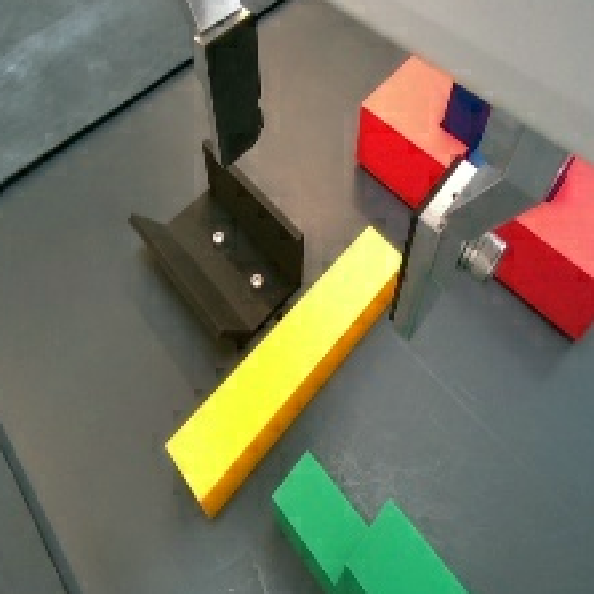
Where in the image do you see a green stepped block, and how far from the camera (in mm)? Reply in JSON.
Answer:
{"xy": [387, 560], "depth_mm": 175}

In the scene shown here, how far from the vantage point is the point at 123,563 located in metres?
0.264

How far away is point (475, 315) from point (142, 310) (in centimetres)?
27.8

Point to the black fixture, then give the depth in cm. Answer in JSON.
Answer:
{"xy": [222, 251], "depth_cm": 36.5}

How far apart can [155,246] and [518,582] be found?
309 mm

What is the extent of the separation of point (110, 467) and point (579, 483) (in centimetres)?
32.9

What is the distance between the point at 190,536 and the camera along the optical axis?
272 millimetres

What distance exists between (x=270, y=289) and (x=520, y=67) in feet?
0.975

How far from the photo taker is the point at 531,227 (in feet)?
1.034

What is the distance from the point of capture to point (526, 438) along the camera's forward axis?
0.301 meters

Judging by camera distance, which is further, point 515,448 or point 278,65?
point 278,65

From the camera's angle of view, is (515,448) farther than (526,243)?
No

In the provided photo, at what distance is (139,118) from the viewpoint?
45.6 cm

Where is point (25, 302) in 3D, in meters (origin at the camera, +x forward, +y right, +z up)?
(0.351, -0.233, -0.003)

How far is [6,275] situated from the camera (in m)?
0.363

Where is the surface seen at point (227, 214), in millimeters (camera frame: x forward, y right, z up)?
(384, -64, 57)

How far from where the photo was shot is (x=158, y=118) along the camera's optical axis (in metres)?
0.456

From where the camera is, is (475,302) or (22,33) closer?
(475,302)

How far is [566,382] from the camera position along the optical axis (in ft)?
1.049
